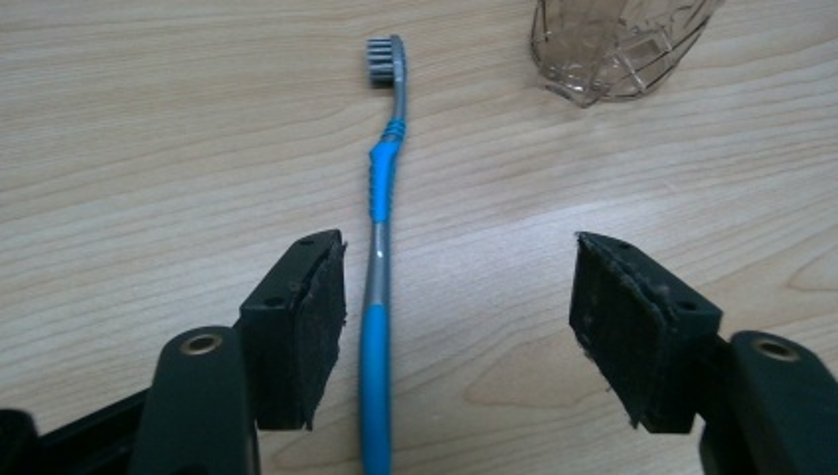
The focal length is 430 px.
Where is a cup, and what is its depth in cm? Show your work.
Location: (609, 44)
Edges: (532, 53), (684, 53)
Apparent size = 684 − 532 = 152 px
Actual size ≈ 6.4 cm
Distance = focal length × actual size / apparent size = 430 × 6.4 / 152 = 18.1 cm
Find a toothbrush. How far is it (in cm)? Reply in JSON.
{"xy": [386, 48], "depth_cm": 19.4}
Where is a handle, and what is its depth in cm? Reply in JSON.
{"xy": [376, 319], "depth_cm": 13.1}
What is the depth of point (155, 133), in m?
0.18
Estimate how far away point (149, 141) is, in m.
0.17
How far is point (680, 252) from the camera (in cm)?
16.2
